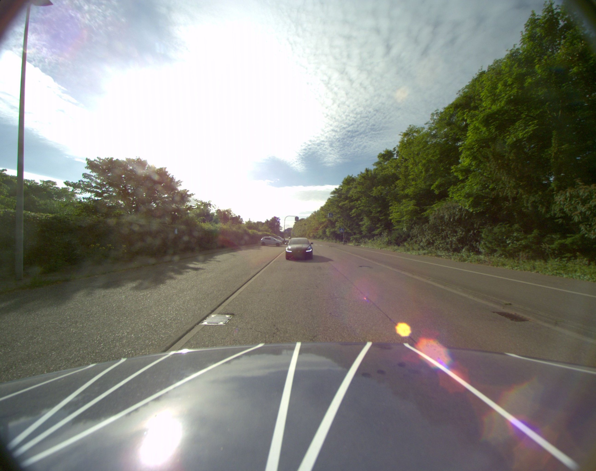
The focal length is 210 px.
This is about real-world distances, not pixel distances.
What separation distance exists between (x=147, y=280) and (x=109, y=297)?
2.14 m

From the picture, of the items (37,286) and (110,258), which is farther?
(110,258)

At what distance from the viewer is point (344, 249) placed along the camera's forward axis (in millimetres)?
29165

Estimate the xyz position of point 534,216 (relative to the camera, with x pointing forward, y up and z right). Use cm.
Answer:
(977, 101, 1098)

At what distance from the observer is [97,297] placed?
5.63 m

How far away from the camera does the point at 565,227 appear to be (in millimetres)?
8696

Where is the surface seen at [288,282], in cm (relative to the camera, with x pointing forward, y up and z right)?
(782, -165, -41)

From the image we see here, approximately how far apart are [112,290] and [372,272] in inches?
421

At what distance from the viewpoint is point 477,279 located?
8.59 meters

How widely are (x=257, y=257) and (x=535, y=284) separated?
14822 millimetres

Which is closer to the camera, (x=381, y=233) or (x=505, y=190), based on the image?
(x=505, y=190)

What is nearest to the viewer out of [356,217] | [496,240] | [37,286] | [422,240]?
[37,286]

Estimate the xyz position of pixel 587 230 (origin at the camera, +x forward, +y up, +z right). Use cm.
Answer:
(824, 29, 1135)

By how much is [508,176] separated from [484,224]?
4.27 meters

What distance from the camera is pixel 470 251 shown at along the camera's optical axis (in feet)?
45.9

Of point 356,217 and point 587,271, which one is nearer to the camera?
point 587,271

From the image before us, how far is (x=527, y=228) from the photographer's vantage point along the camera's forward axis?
421 inches

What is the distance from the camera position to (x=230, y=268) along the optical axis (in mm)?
10975

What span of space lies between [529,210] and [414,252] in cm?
936

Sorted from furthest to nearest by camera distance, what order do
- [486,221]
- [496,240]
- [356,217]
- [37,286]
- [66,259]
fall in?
[356,217] → [486,221] → [496,240] → [66,259] → [37,286]

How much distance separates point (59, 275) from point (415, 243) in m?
23.7

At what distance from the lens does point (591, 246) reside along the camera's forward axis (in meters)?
7.94

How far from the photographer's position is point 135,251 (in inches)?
514
